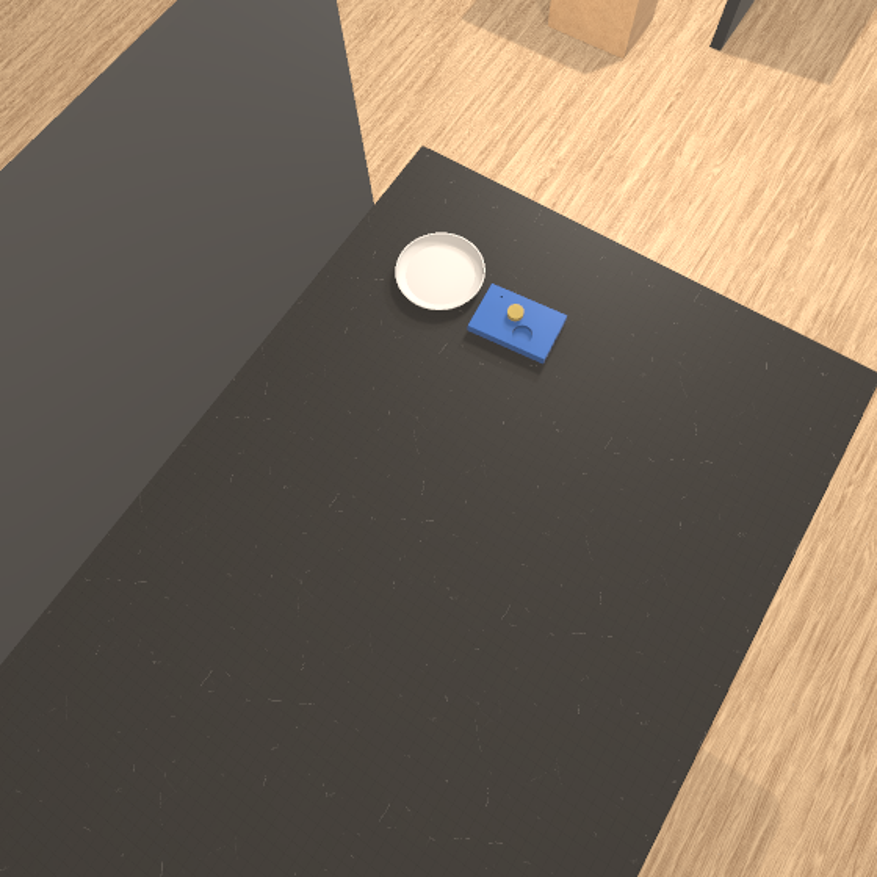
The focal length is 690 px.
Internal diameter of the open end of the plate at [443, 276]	6 in
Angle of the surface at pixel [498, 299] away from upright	89°
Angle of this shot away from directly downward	20°
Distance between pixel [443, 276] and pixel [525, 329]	7 in
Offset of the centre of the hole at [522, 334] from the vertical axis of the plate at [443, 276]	7 in
